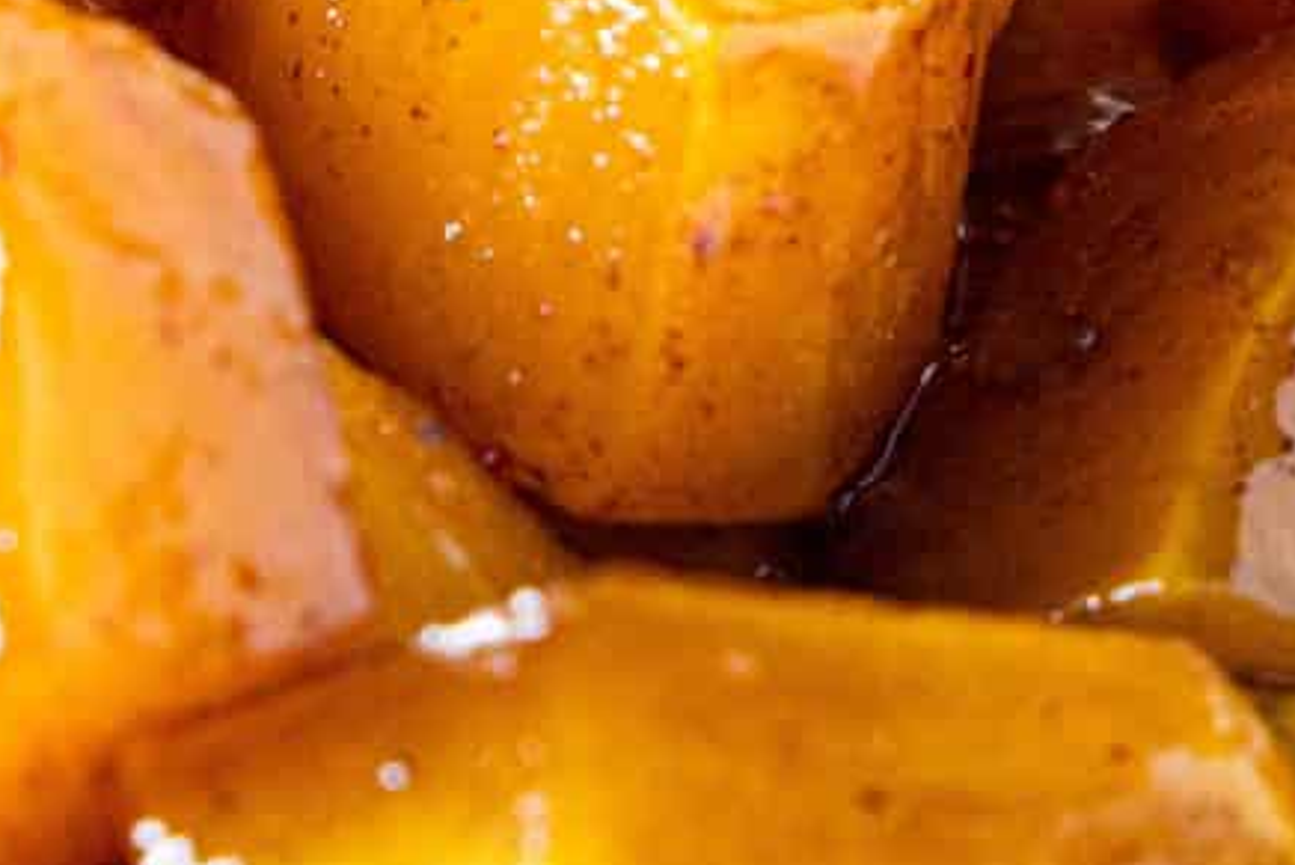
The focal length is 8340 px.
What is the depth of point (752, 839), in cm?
26.8
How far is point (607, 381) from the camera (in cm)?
29.9
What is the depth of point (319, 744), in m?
0.27
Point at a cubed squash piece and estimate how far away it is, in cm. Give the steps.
Pixel: (720, 792)
Opposite edges: (129, 812), (1290, 774)
Size in pixels = sqrt((1290 - 129)^2 + (812 - 774)^2) = 1162 px
Physical size ≈ 3.8 cm
Distance from the camera = focal length * physical size / size in pixels = 8340 * 3.8 / 1162 = 27.3 cm
